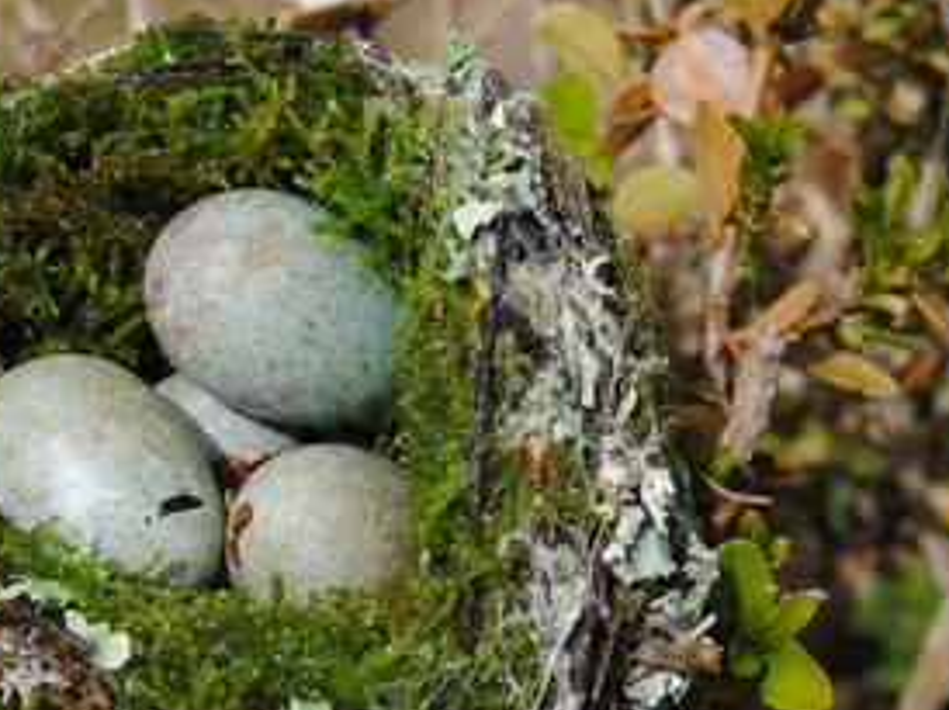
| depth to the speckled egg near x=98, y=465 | 27.0 centimeters. |
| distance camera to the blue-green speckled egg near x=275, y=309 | 27.7 centimeters. |
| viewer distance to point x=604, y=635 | 24.5 centimeters. |
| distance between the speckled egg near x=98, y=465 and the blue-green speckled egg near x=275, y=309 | 2.8 centimeters. |
